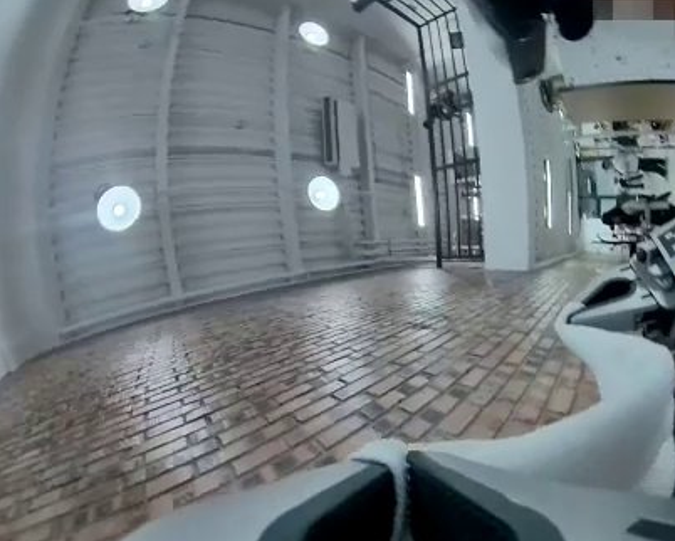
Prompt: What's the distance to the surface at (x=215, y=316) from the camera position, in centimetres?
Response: around 205.0 centimetres

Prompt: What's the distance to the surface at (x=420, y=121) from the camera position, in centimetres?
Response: around 610.8 centimetres

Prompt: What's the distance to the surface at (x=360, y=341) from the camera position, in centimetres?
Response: around 110.6 centimetres

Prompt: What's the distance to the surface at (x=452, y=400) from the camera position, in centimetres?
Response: around 53.4 centimetres

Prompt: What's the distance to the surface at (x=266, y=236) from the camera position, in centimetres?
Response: around 428.9 centimetres

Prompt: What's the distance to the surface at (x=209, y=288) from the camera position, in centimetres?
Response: around 373.3 centimetres

